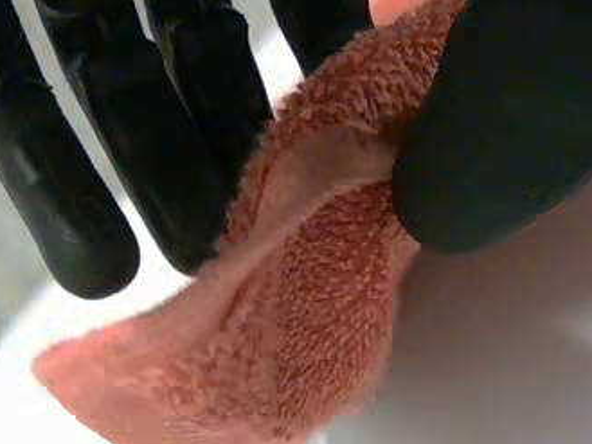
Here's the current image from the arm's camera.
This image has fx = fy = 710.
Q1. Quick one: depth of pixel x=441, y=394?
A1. 21.2 cm.

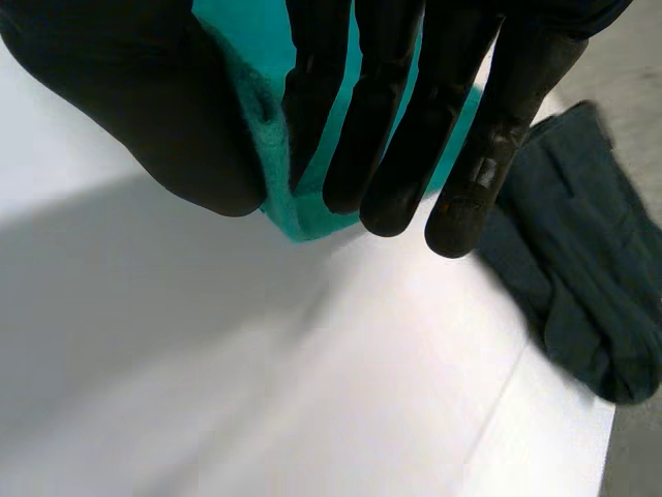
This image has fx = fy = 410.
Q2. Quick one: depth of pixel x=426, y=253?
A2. 28.3 cm.

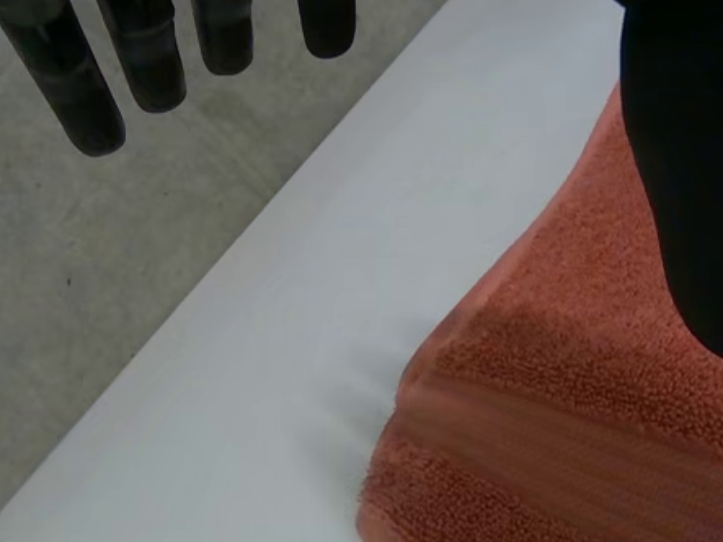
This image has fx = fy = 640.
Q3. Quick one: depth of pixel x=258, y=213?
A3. 71.2 cm.

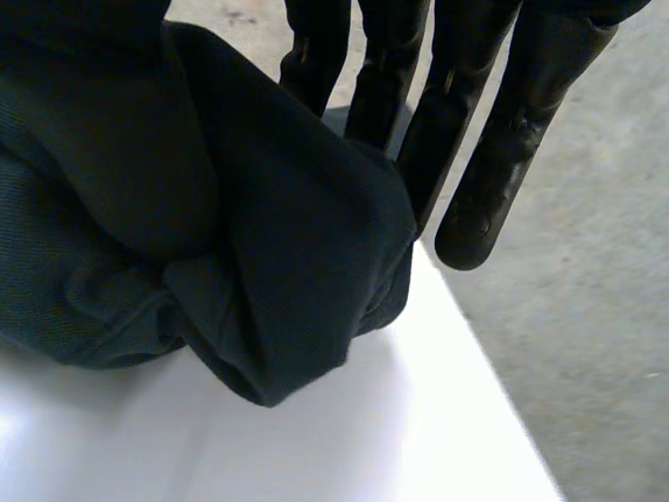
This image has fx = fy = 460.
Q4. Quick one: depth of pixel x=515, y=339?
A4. 58.6 cm.

